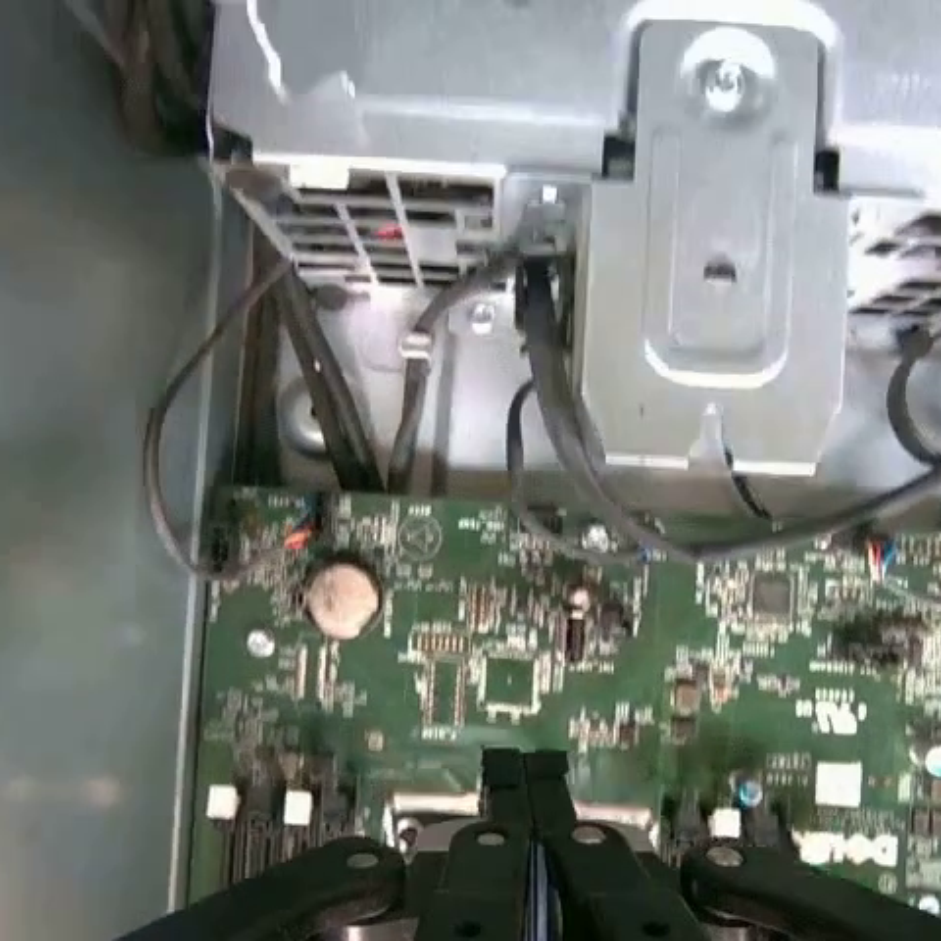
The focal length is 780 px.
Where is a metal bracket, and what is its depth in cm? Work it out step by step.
Pixel: (712, 273)
Edges: (589, 241), (845, 252)
Size in the image = √((845 − 589)² + (252 − 241)²) = 256 px
True size ≈ 4.8 cm
Distance from the camera = focal length × true size / size in the image = 780 × 4.8 / 256 = 14.6 cm
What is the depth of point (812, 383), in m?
0.142
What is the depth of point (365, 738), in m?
0.222
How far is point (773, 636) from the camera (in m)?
0.222
